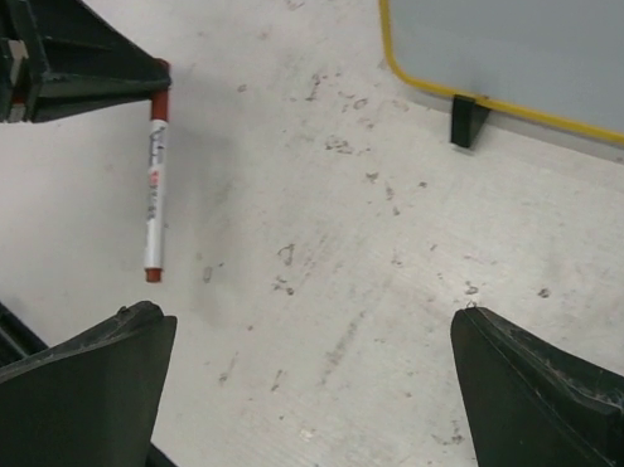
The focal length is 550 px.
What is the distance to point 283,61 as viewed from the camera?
1.334 ft

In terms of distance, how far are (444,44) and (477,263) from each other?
0.398ft

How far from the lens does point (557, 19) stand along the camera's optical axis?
25.0 cm

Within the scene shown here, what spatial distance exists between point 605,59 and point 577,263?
3.95 inches

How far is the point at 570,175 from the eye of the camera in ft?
0.970

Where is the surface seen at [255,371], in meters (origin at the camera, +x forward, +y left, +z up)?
(0.331, 0.034, -0.084)

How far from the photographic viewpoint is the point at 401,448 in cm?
28.3

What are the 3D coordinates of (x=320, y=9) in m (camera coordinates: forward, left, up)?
(0.409, -0.007, 0.166)

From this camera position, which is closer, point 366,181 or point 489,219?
point 489,219

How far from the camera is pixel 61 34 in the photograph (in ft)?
0.978

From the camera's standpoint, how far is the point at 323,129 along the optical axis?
1.221 ft

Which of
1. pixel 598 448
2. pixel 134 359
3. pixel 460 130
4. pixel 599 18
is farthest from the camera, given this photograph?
pixel 460 130

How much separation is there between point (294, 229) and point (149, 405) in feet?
0.750

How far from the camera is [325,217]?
13.71 inches

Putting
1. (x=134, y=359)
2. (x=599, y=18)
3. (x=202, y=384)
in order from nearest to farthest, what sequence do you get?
(x=134, y=359)
(x=599, y=18)
(x=202, y=384)

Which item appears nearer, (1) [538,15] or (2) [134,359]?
(2) [134,359]

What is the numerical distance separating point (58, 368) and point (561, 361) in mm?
88

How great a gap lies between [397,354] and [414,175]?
4.26 inches

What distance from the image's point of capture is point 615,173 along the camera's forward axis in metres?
0.287

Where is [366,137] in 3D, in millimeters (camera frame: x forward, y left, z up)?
(357, -35, 62)

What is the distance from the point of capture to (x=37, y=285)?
0.432 meters

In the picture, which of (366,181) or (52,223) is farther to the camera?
(52,223)
